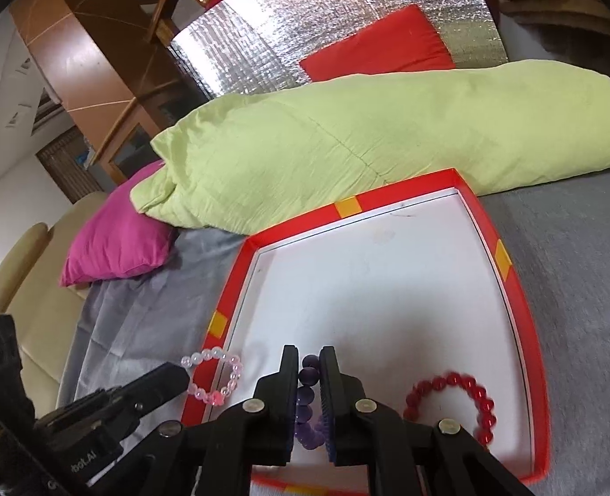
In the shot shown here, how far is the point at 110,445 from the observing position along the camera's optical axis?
0.075m

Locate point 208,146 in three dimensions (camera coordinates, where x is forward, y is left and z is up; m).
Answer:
(0.366, 0.141, 0.154)

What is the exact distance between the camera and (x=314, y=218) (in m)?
0.310

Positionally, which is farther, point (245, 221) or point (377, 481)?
point (245, 221)

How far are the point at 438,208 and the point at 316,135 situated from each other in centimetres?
15.5

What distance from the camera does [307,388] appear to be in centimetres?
11.7

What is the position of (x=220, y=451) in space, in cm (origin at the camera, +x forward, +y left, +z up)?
(5.0, 2.1, -4.9)

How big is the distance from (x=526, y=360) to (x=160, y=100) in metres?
1.070

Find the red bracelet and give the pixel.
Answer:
(454,395)

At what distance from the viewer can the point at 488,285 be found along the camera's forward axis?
161mm

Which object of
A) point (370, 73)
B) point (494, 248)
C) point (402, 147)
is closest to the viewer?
point (494, 248)

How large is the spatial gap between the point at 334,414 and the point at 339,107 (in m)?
0.298

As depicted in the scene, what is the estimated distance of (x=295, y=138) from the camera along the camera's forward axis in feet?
0.989

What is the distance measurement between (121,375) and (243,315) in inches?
11.48

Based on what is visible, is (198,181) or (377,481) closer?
(377,481)

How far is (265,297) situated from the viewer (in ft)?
0.946

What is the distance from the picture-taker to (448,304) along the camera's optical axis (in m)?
0.169

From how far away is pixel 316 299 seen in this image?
0.799ft
